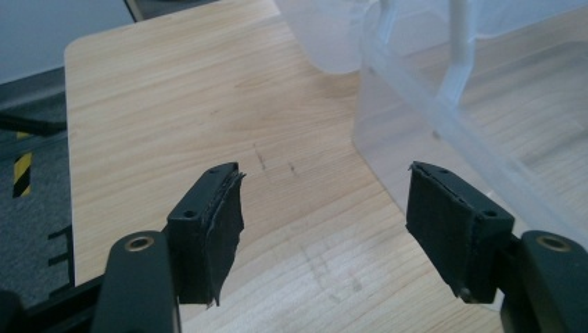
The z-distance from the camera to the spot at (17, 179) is 958 mm.
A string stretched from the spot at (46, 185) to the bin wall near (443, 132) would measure 1172 mm.
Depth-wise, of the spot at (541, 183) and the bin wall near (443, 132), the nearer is the bin wall near (443, 132).
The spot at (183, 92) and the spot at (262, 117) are 91 mm apart.
